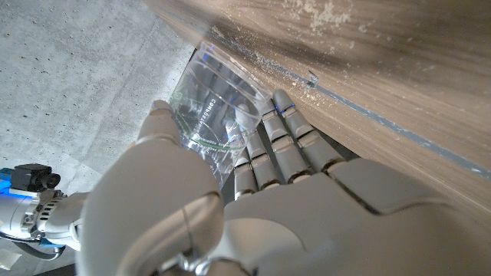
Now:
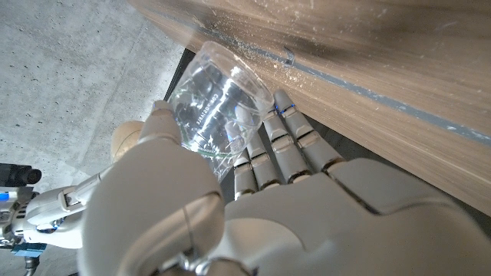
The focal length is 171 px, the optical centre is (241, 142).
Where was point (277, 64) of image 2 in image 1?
[296, 82]
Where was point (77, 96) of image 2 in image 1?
[85, 90]
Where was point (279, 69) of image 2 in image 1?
[297, 86]
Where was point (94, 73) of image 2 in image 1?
[103, 68]
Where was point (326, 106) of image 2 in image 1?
[341, 125]
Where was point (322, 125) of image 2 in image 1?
[332, 139]
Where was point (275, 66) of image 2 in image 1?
[294, 83]
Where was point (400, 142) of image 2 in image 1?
[415, 169]
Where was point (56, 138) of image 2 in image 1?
[62, 130]
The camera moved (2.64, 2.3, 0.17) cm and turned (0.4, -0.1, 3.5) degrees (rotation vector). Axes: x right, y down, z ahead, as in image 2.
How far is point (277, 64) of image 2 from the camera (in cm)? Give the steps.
In image 1: (296, 82)
Lens distortion: small, but non-square pixels can throw off triangulation
Depth ≈ 27.3 cm
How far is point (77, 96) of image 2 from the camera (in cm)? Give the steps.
In image 1: (85, 90)
Lens distortion: small
With the camera's turn undone = (85, 90) rotated by (-0.4, 0.1, -3.5) degrees = (83, 101)
Disparity in x = 83 - 77 = 6 px, too small to triangulate
Depth ≈ 72.3 cm
